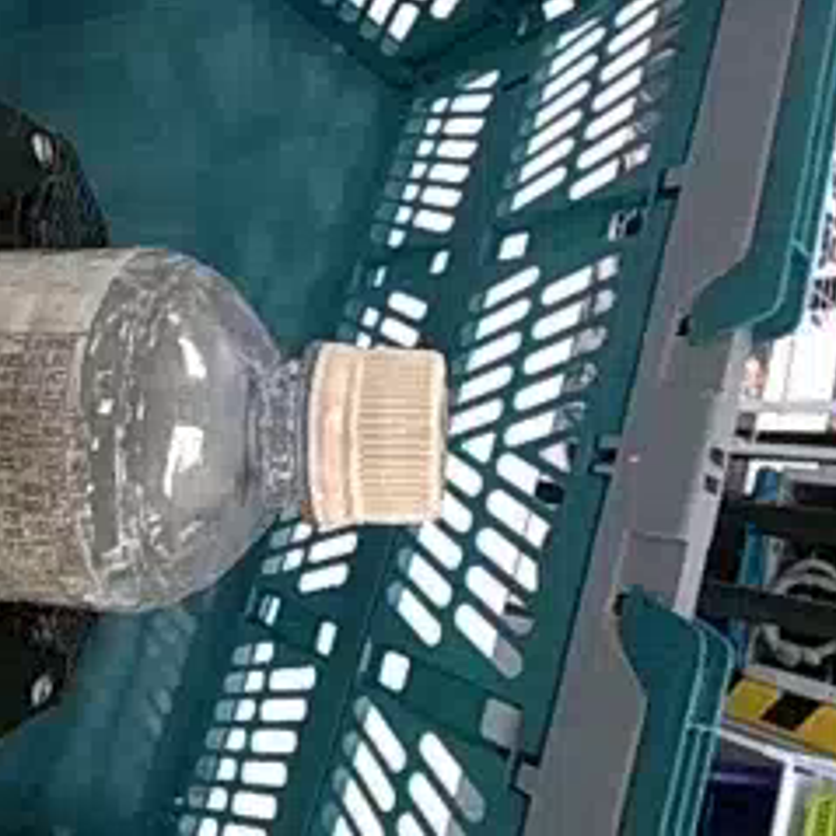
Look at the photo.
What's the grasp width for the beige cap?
24mm.

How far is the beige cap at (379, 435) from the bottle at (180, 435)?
35mm.

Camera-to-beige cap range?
137mm.

